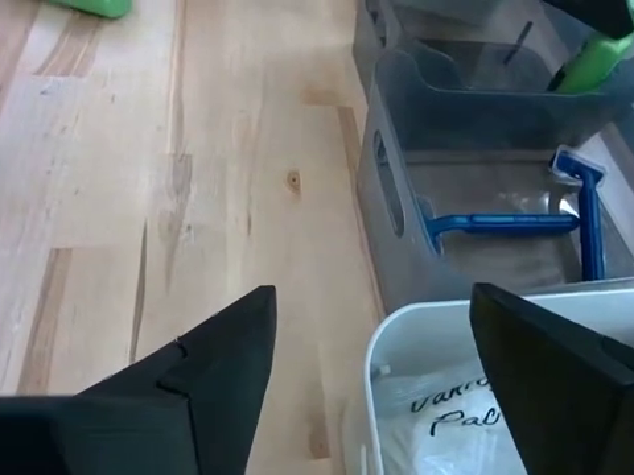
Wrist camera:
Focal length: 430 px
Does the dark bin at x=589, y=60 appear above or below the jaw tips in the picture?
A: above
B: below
A
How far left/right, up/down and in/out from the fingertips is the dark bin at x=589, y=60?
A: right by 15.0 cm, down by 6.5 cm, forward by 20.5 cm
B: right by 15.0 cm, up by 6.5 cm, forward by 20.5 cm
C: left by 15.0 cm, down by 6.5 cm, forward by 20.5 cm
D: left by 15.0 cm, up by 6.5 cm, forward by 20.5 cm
B
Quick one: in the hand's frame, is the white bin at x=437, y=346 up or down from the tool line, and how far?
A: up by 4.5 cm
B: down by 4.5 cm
B
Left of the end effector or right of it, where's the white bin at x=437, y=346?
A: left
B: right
B
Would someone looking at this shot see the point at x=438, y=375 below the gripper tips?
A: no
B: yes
B
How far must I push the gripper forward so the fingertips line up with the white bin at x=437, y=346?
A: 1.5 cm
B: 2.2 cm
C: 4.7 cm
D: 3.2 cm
C
